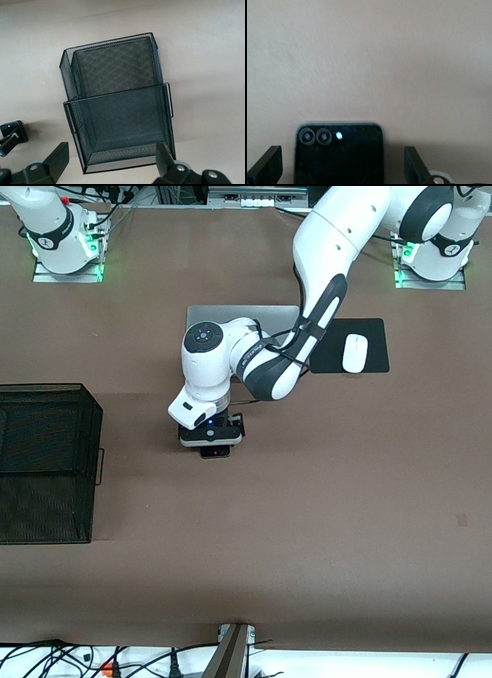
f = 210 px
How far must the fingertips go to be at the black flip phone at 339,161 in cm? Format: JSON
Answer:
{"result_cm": 1.2}
